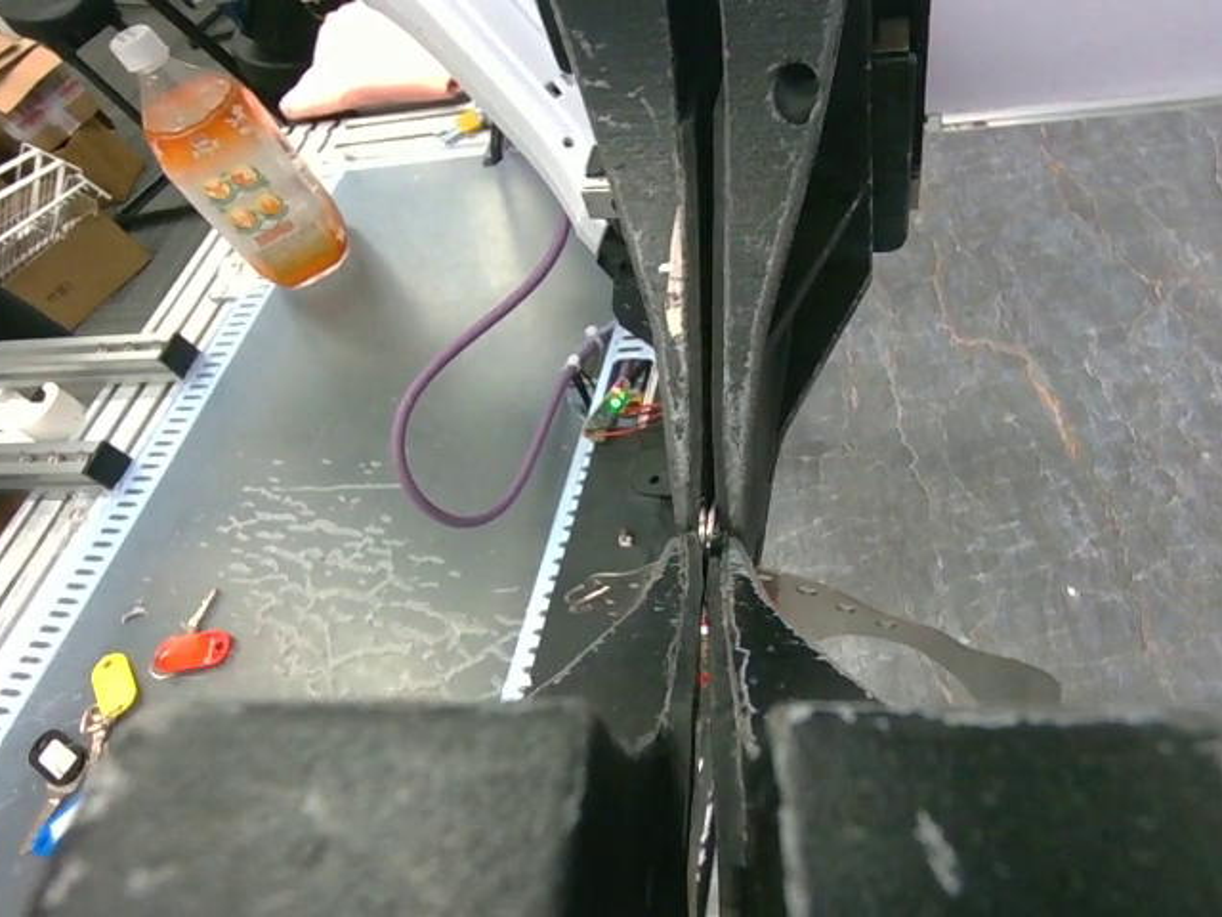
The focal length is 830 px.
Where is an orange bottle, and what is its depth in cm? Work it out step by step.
Position in the image: (228, 161)
Opposite edges: (176, 188), (270, 119)
Size in the image = sqrt((270 - 176)**2 + (188 - 119)**2) = 117 px
Physical size ~ 8.5 cm
Depth = focal length * physical size / size in the image = 830 * 8.5 / 117 = 60.3 cm
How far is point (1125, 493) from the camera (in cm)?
42.7
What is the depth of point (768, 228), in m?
0.137
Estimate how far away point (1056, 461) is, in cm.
44.6
